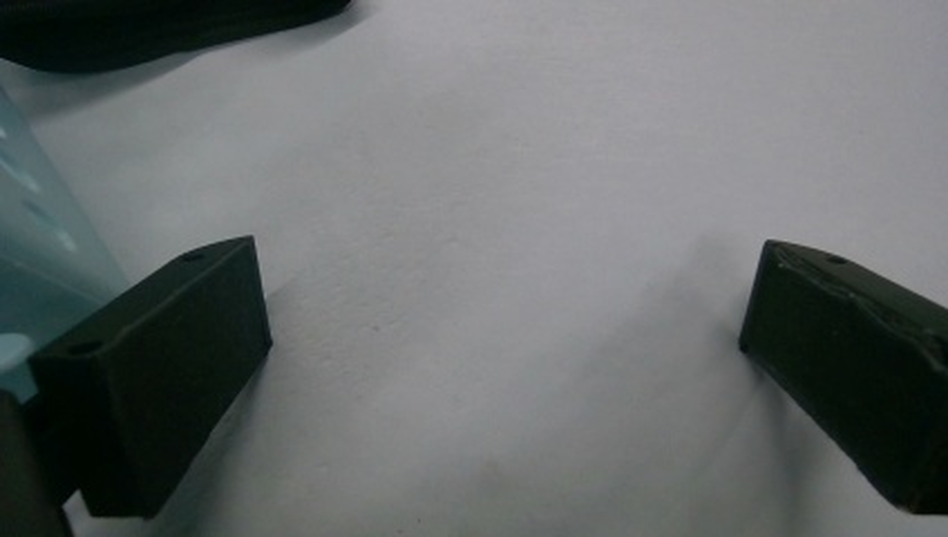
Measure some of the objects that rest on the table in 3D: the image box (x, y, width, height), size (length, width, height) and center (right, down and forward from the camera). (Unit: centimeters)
1. black object: [27, 237, 246, 280], [4.3, 1.2, 3.8], [-4.5, 1.4, 7.5] cm

